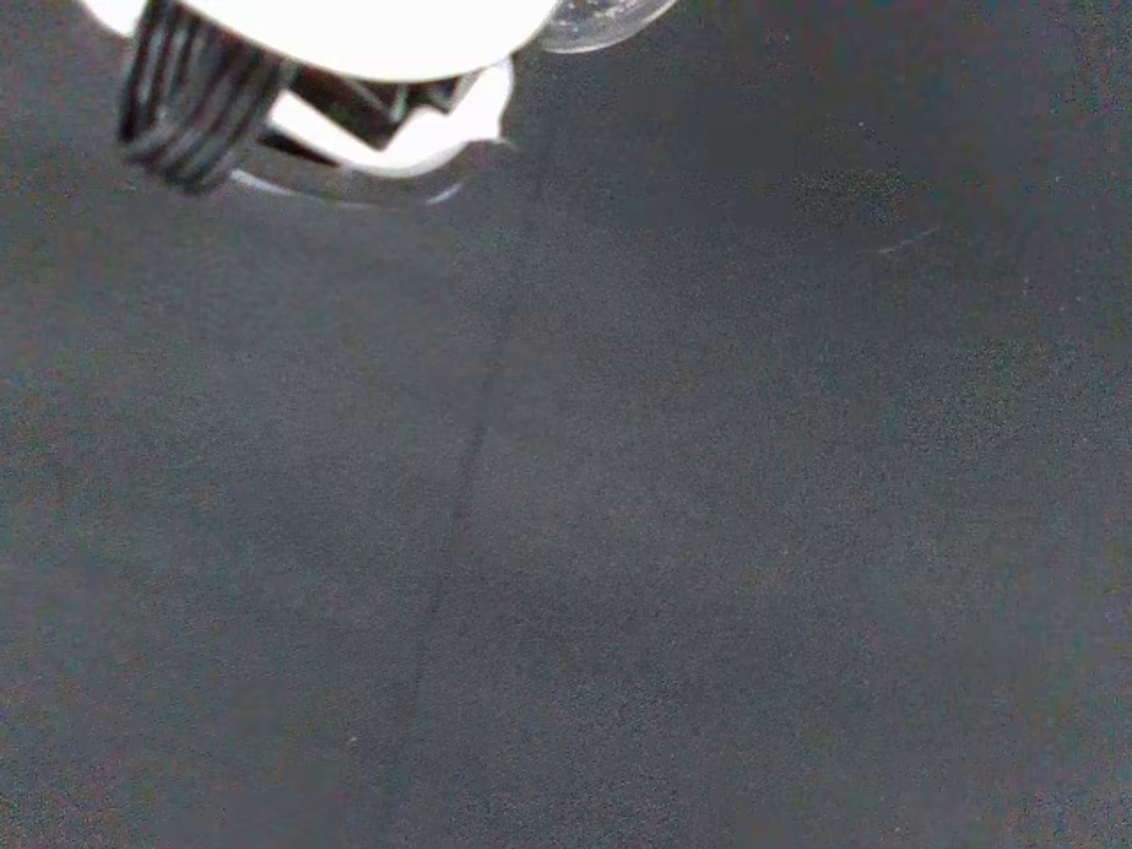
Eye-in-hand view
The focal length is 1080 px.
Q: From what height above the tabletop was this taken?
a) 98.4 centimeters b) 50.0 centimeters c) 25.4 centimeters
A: c) 25.4 centimeters
